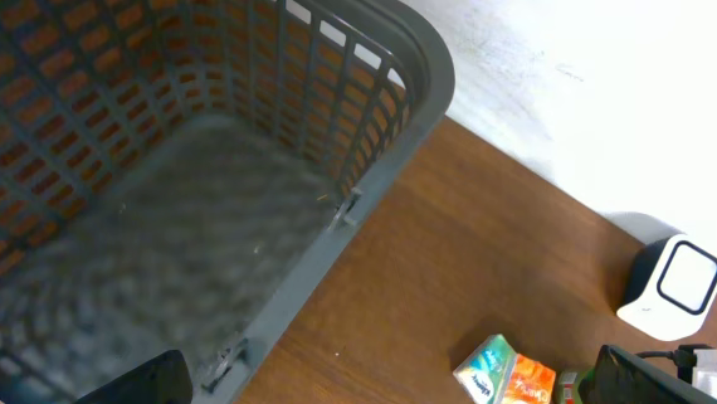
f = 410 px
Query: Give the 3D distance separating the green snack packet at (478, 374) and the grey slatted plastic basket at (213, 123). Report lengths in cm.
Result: about 43.9 centimeters
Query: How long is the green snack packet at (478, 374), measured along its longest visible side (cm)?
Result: about 7.3 centimeters
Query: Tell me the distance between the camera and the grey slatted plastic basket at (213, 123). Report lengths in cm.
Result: about 50.2 centimeters
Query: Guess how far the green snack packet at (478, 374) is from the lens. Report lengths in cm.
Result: about 47.2 centimeters
